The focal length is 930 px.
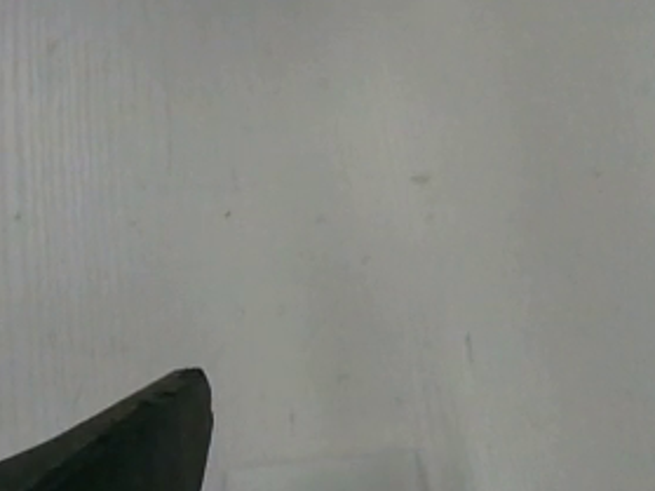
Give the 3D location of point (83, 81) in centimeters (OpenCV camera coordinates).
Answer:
(-8.1, -5.6, 33.4)

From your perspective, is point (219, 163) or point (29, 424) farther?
point (219, 163)

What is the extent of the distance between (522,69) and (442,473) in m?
0.150

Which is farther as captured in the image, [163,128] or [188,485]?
[163,128]

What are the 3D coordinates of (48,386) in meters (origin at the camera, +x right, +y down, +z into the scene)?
(-0.085, 0.044, 0.304)

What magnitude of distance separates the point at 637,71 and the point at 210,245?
0.561ft

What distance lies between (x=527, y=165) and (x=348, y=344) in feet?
0.299

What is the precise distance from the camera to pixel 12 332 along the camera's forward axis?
1.014 ft

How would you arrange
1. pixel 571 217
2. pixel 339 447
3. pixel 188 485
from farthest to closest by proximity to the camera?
pixel 571 217 > pixel 339 447 > pixel 188 485

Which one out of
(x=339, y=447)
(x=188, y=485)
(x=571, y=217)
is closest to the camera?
(x=188, y=485)

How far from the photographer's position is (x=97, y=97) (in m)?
0.332

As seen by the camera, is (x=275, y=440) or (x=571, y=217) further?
(x=571, y=217)

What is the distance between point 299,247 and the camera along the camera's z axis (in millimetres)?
319

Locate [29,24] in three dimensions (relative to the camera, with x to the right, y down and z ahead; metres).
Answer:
(-0.100, -0.075, 0.339)

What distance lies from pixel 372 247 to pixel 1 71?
13.7 centimetres

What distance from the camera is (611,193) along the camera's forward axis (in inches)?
12.87

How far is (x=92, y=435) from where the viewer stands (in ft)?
0.391

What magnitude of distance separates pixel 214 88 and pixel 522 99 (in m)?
0.110

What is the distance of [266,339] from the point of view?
0.310 metres

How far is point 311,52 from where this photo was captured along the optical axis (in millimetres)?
339

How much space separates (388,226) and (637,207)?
92mm

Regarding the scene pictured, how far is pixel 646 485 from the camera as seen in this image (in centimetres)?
29.7

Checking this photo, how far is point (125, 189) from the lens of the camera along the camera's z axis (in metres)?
0.323
